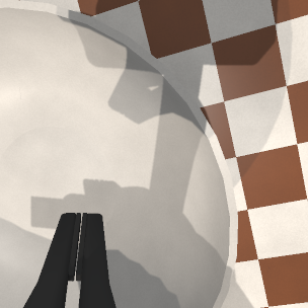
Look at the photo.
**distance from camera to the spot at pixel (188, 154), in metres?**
~0.143 metres.

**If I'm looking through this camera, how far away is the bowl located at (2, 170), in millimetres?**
~176 millimetres.

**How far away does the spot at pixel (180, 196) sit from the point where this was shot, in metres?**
~0.157 metres.

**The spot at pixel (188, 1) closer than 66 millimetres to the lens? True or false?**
False.

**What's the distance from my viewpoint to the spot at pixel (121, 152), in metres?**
~0.169 metres.

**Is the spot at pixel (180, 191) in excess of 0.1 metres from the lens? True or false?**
True.

